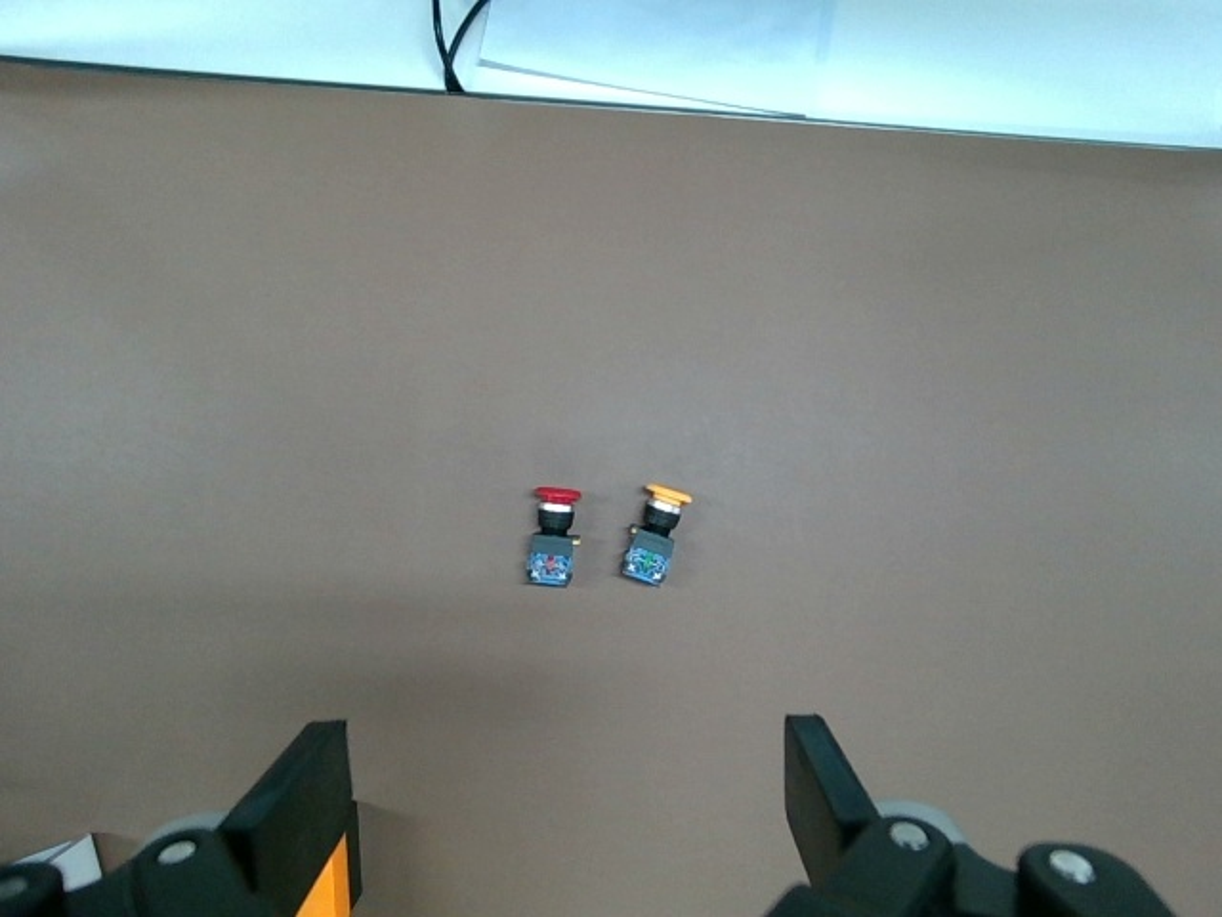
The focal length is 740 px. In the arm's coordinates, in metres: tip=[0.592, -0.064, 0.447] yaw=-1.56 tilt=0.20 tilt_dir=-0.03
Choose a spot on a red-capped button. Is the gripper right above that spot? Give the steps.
Red-capped button: pixel (554, 495)
Going straight down, the gripper lands at: (593, 577)
Offset right in the image: about -0.030 m
Offset up in the image: about 0.067 m
Image right, in the arm's axes = (cos(yaw), sin(yaw)) = (cos(-1.56), sin(-1.56)) = (0.011, -1.000)
Image up, in the arm's axes = (-sin(yaw), cos(yaw)) = (1.000, 0.011)
Move = offset right * image right + offset up * image up = -0.030 * (0.011, -1.000) + 0.067 * (1.000, 0.011) = (0.067, 0.031) m
Goal = tip + move = (0.592, -0.064) + (0.067, 0.031) = (0.659, -0.033) m
Distance to move = sqrt(0.067^2 + 0.031^2) = 0.074 m
Lined up (within 0.02 m)? 0.074 >= 0.02, so no
